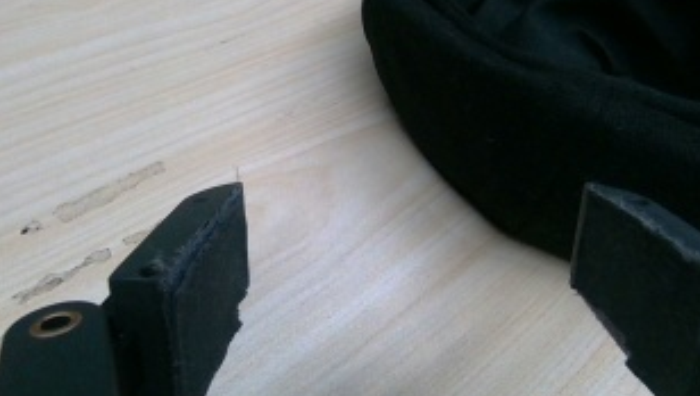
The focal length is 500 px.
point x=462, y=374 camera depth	0.150 m
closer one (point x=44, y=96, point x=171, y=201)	point x=171, y=201
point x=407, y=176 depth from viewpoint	0.195 m
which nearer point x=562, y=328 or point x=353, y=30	point x=562, y=328
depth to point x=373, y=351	0.153 m
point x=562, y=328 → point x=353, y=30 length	0.173 m
